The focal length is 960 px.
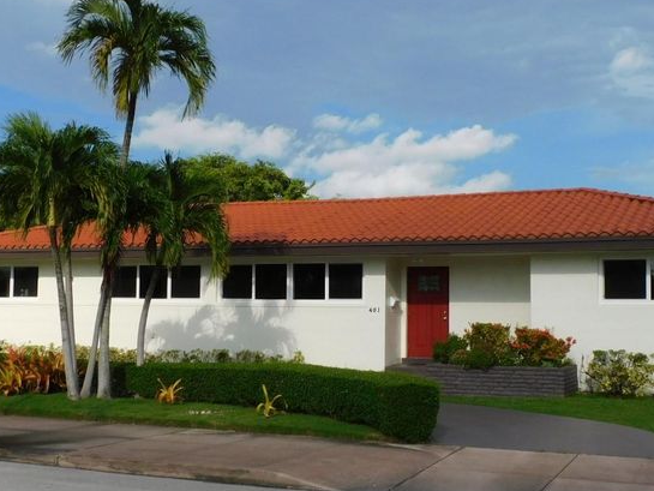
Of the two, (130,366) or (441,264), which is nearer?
(130,366)

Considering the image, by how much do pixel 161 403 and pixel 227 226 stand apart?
366 centimetres

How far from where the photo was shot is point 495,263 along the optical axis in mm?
21135

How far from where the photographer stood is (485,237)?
771 inches

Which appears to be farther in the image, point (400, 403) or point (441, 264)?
point (441, 264)

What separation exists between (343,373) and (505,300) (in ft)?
24.1

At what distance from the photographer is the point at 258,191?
52.3 meters

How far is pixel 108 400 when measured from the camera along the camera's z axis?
1673 centimetres

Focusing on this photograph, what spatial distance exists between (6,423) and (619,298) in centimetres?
1176

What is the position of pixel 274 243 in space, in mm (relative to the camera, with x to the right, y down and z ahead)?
(-1157, -50, 20926)

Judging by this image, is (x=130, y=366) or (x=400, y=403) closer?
(x=400, y=403)

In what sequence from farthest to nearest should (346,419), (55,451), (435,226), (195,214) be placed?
1. (435,226)
2. (195,214)
3. (346,419)
4. (55,451)

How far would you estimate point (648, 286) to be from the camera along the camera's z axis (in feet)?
61.9

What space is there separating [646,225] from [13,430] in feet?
40.5

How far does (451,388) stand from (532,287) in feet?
8.99

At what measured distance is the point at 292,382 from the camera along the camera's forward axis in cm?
1550

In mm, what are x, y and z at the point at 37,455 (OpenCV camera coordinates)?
(-3716, 2699, 12188)

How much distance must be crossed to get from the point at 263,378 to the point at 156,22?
6.31 m

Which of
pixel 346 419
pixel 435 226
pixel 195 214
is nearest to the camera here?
pixel 346 419

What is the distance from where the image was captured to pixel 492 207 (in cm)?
2269

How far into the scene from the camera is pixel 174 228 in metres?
16.2

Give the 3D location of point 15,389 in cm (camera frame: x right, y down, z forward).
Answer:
(-586, 271, 1784)

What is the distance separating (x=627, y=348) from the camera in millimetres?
18891
